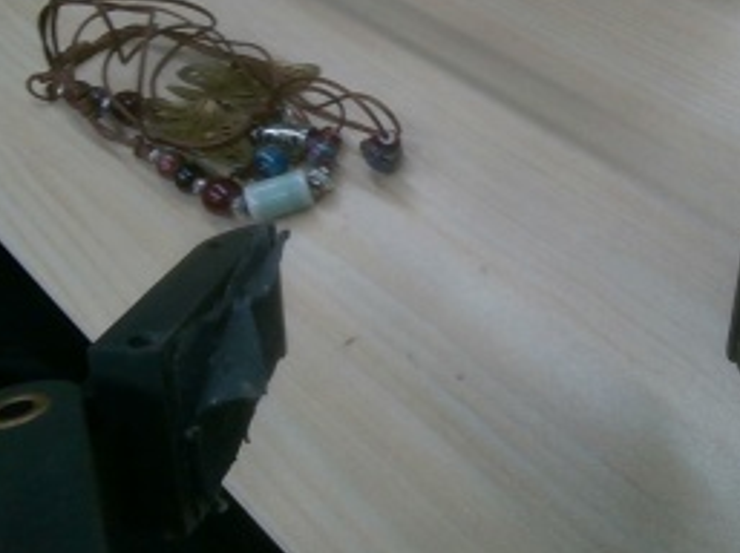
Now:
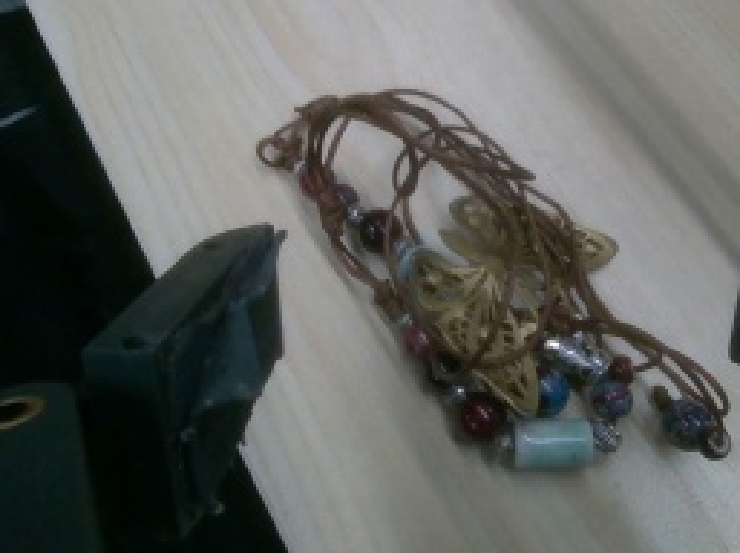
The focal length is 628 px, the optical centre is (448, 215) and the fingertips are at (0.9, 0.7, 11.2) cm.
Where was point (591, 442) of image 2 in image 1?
[306, 183]
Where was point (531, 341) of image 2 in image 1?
[246, 131]
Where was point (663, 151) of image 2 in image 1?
[345, 0]
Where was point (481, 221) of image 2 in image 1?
[206, 78]
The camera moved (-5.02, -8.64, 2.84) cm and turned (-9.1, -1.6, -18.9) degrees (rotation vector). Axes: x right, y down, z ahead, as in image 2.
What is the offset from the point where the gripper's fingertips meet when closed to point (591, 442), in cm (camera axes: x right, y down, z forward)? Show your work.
Same point in image 1: (306, 183)
Lens distortion: small
Corrected for the turn = (306, 183) rotated by (9.1, 1.6, 18.9) degrees = (355, 41)
Parallax in y = 41 - 442 = -401 px
Pixels from centre = 41 - 215 = -174 px
Depth = (focal length × move down - pixels from centre × move ahead) / parallax = (628 × (-8.64) - (-174) × 2.84) / (-401) = (-5425.92 - (-494.16)) / (-401) = -4931.76 / (-401) = 12.3 cm
Right of the camera = (x - centre x) × depth / focal length = (591 - 448) × 12.3 / 628 = 2.8 cm
Down from the camera = (y - centre y) × depth / focal length = (442 - 215) × 12.3 / 628 = 4.4 cm
From the fingertips = (right, down, depth) - fingertips = (2.8, 4.4, 12.3) - (0.9, 0.7, 11.2) = (1.9, 3.7, 1.1) cm
Would closing now pinch that exact spot? no
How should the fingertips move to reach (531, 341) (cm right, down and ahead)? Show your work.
Same point in image 1: (246, 131)
Lens distortion: small
Corrected for the turn = (246, 131) rotated by (9.1, 1.6, 18.9) degrees = (313, -32)
Parallax in y = -32 - 341 = -373 px
Pixels from centre = -32 - 215 = -247 px
Depth = (focal length × move down - pixels from centre × move ahead) / parallax = (628 × (-8.64) - (-247) × 2.84) / (-373) = (-5425.92 - (-701.48)) / (-373) = -4724.44 / (-373) = 12.7 cm
Right of the camera = (x - centre x) × depth / focal length = (531 - 448) × 12.7 / 628 = 1.7 cm
Down from the camera = (y - centre y) × depth / focal length = (341 - 215) × 12.7 / 628 = 2.5 cm
From the fingertips = (right, down, depth) - fingertips = (1.7, 2.5, 12.7) - (0.9, 0.7, 11.2) = (0.8, 1.8, 1.5) cm
Would closing now pinch that exact spot? no
